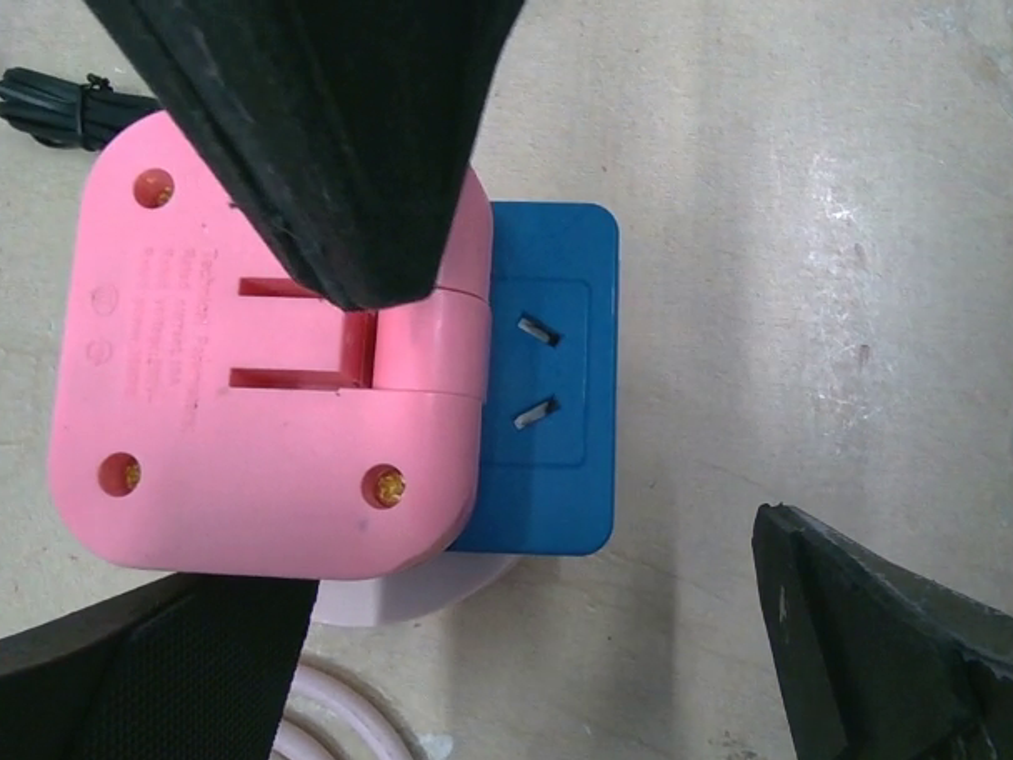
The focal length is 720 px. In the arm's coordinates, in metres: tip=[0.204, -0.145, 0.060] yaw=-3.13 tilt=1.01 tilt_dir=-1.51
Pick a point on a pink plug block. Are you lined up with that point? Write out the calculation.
Pink plug block: at (260, 384)
Spot straight below the gripper: (547, 523)
Offset right in the image ≈ -0.034 m
Offset up in the image ≈ 0.018 m
Image right, in the arm's axes = (cos(yaw), sin(yaw)) = (cos(-3.13), sin(-3.13)) = (-1.000, -0.012)
Image up, in the arm's axes = (-sin(yaw), cos(yaw)) = (0.012, -1.000)
Move = offset right × image right + offset up × image up = -0.034 × (-1.000, -0.012) + 0.018 × (0.012, -1.000) = (0.034, -0.018) m
Goal = tip + move = (0.204, -0.145) + (0.034, -0.018) = (0.238, -0.163) m
Length of the move = √(0.034² + (-0.018)²) = 0.038 m
Lined up (within 0.02 m)? 0.038 ≥ 0.02, so no
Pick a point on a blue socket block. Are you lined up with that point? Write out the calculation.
Blue socket block: at (543, 394)
Spot straight below the gripper: (547, 523)
Offset right in the image ≈ 0.003 m
Offset up in the image ≈ 0.021 m
Image right, in the arm's axes = (cos(yaw), sin(yaw)) = (cos(-3.13), sin(-3.13)) = (-1.000, -0.012)
Image up, in the arm's axes = (-sin(yaw), cos(yaw)) = (0.012, -1.000)
Move = offset right × image right + offset up × image up = 0.003 × (-1.000, -0.012) + 0.021 × (0.012, -1.000) = (-0.003, -0.021) m
Goal = tip + move = (0.204, -0.145) + (-0.003, -0.021) = (0.201, -0.166) m
Length of the move = √((-0.003)² + (-0.021)²) = 0.021 m
Lined up (within 0.02 m)? 0.021 ≥ 0.02, so no
